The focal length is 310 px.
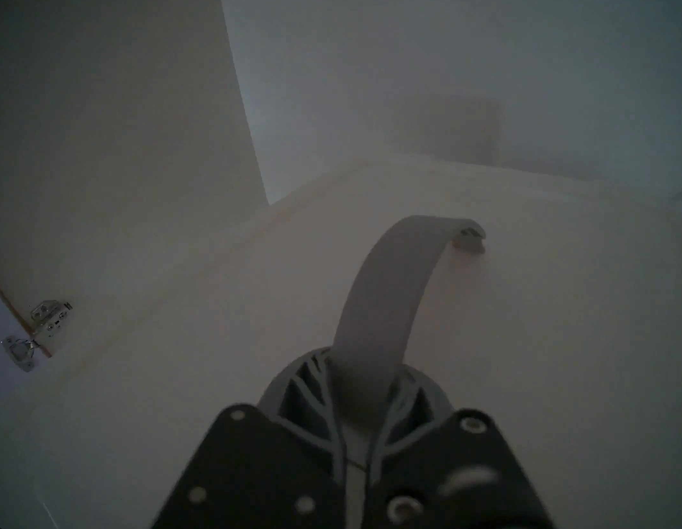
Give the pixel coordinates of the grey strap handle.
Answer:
(387, 297)

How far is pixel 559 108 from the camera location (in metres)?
0.35

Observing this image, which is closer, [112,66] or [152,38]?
[112,66]

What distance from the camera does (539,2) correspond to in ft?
0.94

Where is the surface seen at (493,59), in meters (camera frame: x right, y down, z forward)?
(0.192, -0.260, 0.355)

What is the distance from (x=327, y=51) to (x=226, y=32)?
225 mm

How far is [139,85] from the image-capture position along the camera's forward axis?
0.43 metres

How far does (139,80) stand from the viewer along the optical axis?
0.43 meters

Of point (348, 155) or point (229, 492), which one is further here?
point (348, 155)

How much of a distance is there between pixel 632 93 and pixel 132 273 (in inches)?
30.06

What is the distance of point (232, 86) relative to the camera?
0.57 m

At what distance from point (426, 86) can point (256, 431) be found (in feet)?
1.55

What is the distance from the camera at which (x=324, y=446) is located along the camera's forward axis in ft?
0.24

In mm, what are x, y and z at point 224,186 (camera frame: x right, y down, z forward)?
(-237, -159, 625)

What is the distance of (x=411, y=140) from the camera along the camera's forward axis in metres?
0.47

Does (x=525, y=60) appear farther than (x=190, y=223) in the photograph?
No

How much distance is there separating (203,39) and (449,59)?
0.42 m

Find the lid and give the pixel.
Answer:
(568, 306)

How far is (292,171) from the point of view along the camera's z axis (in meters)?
0.64
